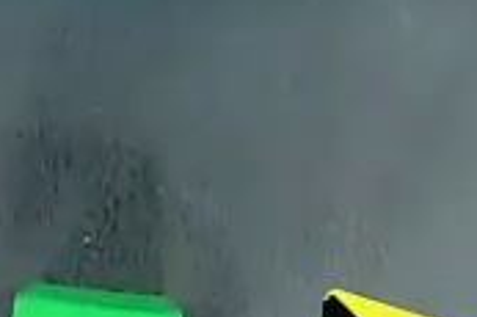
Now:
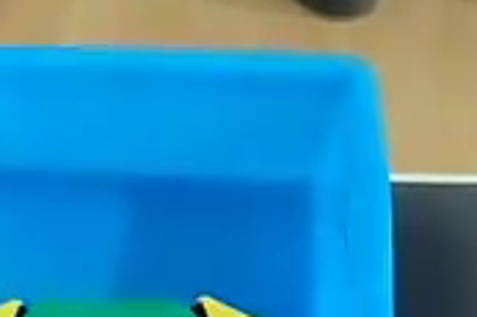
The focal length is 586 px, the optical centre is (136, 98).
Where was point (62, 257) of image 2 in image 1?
out of view
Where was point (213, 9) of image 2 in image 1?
out of view
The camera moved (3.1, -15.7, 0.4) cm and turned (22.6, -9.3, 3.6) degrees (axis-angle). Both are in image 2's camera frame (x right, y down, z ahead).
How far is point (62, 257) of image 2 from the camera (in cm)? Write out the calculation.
Same point in image 1: out of view, so can't triangulate
Depth by eye ≈ 21.4 cm
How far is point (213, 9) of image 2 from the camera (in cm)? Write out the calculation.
Same point in image 1: out of view, so can't triangulate
Depth by eye ≈ 125.9 cm
